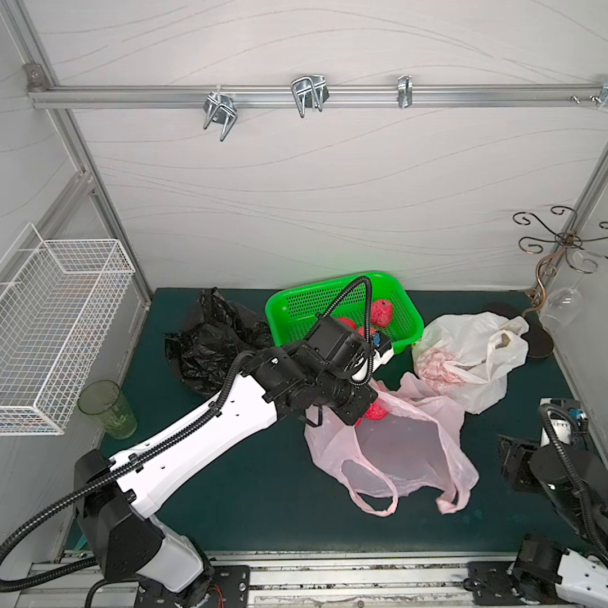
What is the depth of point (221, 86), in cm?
79.8
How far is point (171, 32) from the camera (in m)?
0.77
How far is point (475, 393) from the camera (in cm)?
94.9
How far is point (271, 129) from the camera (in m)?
0.90
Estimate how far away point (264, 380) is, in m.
0.50
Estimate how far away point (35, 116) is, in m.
0.81
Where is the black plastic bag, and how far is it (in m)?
(205, 349), 0.977 m
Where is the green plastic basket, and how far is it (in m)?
(295, 311), 1.158 m
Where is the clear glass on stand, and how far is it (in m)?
(564, 303), 0.896 m
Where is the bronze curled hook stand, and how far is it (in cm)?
(564, 230), 109.7 cm
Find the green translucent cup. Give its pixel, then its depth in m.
(102, 398), 0.855 m
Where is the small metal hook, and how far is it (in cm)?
(405, 97), 80.3 cm
